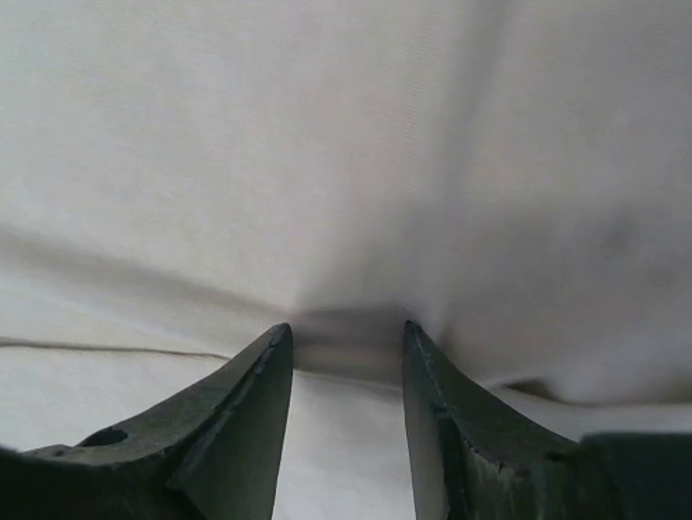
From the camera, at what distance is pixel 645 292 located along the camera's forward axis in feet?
0.426

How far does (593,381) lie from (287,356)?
0.266 ft

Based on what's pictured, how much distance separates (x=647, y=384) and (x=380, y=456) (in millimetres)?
80

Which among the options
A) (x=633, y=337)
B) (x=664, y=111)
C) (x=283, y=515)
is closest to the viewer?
(x=664, y=111)

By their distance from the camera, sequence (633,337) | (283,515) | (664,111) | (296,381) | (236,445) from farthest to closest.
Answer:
(283,515), (296,381), (633,337), (664,111), (236,445)

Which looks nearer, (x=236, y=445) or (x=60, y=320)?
(x=236, y=445)

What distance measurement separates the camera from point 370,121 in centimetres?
13.0

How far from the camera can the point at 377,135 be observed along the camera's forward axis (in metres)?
0.130

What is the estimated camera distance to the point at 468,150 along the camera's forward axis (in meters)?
0.127

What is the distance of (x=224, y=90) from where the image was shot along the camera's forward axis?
0.135 meters

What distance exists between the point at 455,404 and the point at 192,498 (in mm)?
44

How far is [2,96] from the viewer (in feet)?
0.494

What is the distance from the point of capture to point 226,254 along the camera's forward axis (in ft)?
0.505

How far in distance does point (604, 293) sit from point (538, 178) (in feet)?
0.111

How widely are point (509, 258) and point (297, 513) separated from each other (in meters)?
0.119

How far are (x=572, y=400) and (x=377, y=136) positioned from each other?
8.8 cm

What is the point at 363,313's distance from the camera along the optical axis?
0.495 feet

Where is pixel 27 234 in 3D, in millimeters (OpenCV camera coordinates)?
(-96, -8, 168)

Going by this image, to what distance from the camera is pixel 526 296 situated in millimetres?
137

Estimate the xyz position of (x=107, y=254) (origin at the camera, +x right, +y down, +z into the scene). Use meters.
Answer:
(-0.070, -0.002, 0.164)

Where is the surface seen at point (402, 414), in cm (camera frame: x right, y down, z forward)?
(1.7, 4.6, 16.2)

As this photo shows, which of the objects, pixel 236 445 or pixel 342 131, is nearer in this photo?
pixel 236 445

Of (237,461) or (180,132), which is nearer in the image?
(237,461)
